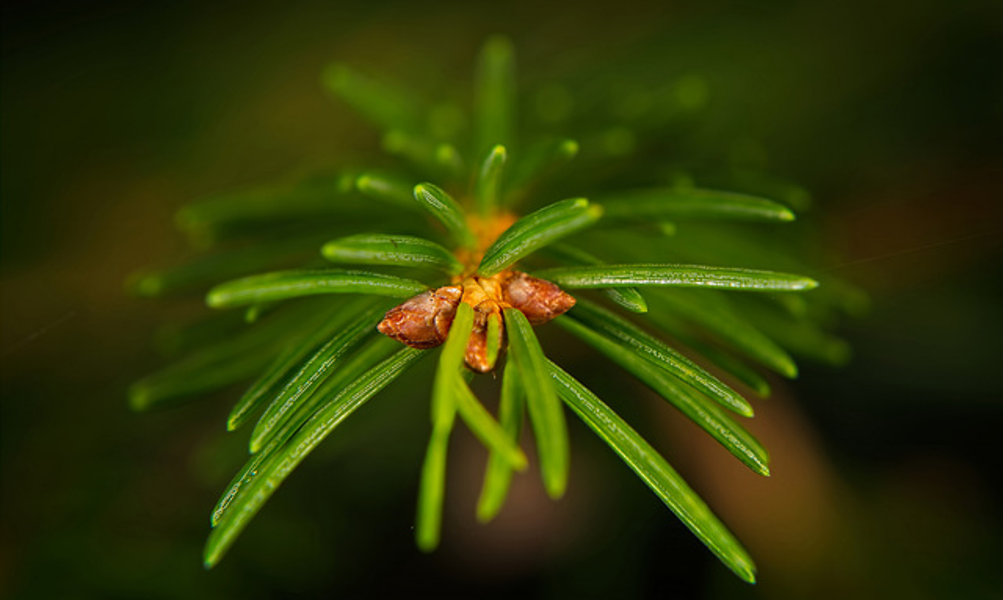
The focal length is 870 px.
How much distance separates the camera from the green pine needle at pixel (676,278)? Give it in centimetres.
around 6 cm
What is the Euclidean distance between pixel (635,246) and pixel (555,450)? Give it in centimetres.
around 3 cm
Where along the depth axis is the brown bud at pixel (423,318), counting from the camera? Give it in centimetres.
around 6 cm
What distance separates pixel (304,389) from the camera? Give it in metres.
around 0.06 m
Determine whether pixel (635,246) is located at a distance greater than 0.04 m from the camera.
yes
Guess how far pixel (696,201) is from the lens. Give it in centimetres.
around 7 cm
